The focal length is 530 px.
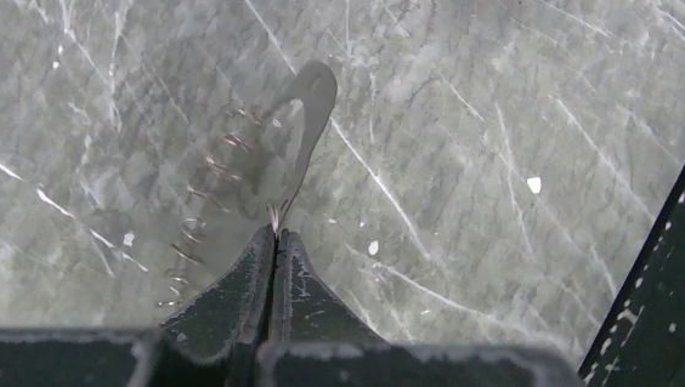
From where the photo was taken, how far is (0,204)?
293 mm

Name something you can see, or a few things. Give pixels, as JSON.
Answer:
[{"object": "keyring", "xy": [317, 100]}]

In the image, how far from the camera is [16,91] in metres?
0.307

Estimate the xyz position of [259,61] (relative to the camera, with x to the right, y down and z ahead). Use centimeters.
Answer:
(-5.3, -8.4, 32.6)

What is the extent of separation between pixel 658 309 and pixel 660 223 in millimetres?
53

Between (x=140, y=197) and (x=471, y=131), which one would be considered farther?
(x=471, y=131)

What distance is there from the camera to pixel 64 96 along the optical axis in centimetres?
30.9

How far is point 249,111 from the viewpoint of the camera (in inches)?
12.55

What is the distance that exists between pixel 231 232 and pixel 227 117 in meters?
0.071

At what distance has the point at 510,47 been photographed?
34.5 cm

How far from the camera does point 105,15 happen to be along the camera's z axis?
32.2 cm

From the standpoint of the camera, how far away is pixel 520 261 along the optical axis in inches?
12.49

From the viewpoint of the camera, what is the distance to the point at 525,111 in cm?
33.7

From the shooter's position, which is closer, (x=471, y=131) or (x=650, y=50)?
(x=471, y=131)

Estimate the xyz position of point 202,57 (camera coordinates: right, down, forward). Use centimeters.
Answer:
(-8.9, -8.6, 32.3)

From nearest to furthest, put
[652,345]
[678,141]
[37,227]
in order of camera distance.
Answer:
[37,227] < [652,345] < [678,141]

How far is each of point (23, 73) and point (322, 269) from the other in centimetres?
22.2

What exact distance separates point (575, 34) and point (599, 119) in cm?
5.9
